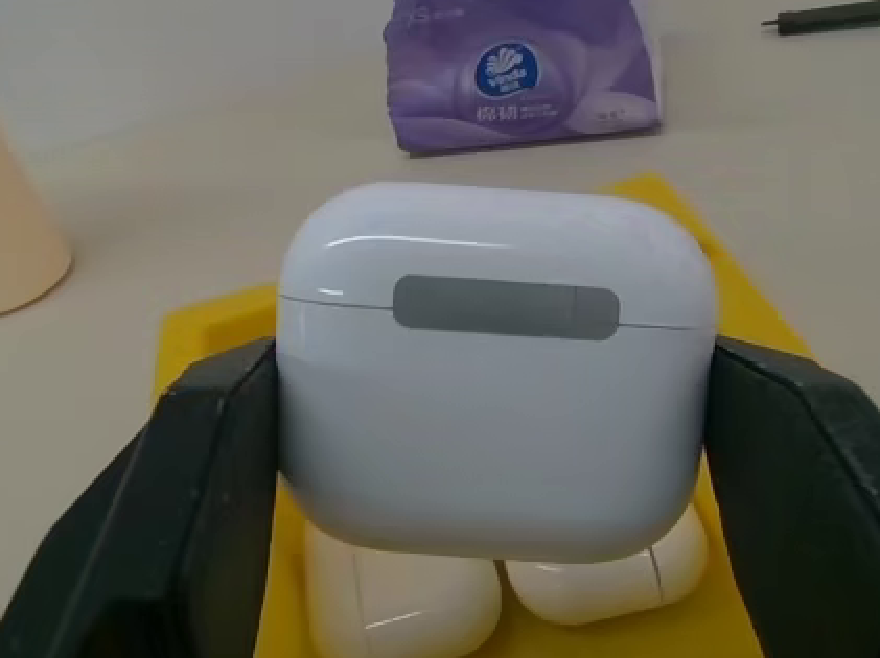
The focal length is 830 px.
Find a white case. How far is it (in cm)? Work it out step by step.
Position in the image: (496, 351)
Edges: (279, 358), (705, 388)
Apparent span = √((705 − 279)² + (388 − 358)²) = 427 px
Real span ≈ 4.7 cm
Distance from the camera = focal length × real span / apparent span = 830 × 4.7 / 427 = 9.1 cm
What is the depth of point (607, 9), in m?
0.309
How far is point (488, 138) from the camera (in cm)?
34.4
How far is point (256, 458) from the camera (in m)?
0.086
